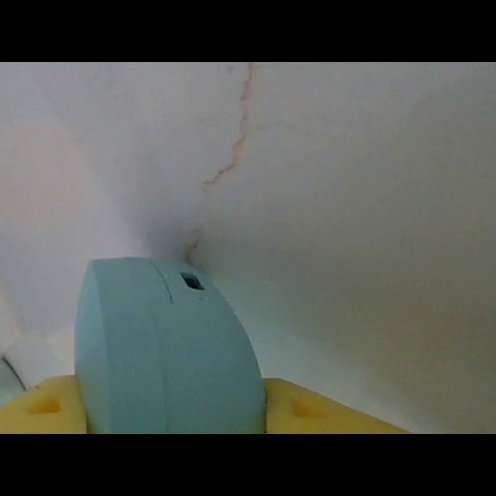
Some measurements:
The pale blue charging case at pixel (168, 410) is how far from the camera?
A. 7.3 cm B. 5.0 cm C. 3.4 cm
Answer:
A
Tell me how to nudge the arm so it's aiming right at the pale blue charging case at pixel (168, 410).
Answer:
Left: 0.2 cm; up: 1.6 cm.
